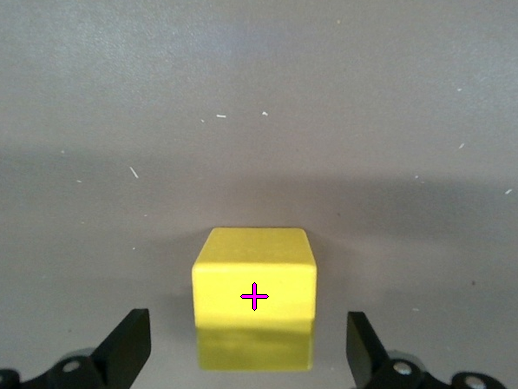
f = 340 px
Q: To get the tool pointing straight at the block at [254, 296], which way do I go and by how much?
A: Needs 0.3 cm right and 2.4 cm up to point at the block at [254, 296].
